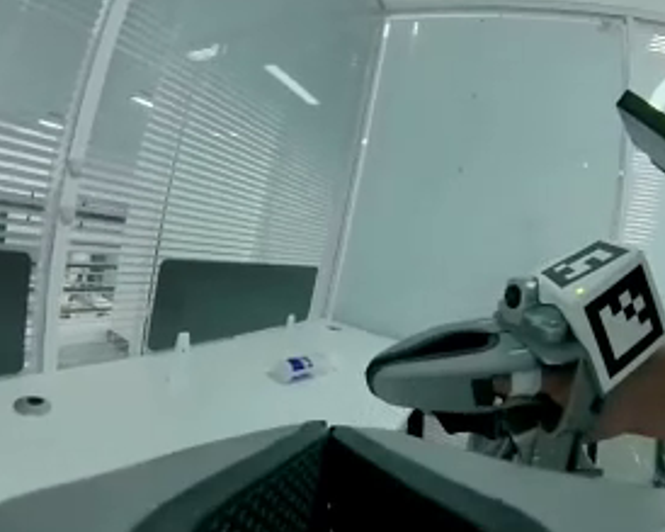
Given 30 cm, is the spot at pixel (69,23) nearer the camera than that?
no
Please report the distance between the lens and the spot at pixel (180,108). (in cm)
78.1 cm from the camera.
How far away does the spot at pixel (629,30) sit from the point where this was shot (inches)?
I'd estimate 44.0 in.
